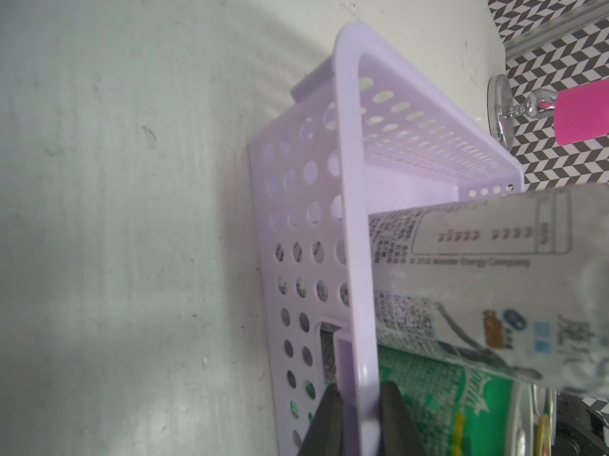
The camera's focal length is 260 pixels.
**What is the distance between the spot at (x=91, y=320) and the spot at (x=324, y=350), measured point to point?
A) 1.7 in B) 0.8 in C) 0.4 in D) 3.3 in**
D

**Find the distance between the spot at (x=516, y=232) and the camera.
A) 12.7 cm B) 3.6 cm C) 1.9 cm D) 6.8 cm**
D

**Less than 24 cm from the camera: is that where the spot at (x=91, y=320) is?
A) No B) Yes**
B

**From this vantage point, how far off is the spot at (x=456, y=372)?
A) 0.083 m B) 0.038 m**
A

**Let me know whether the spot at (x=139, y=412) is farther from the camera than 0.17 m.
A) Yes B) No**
B

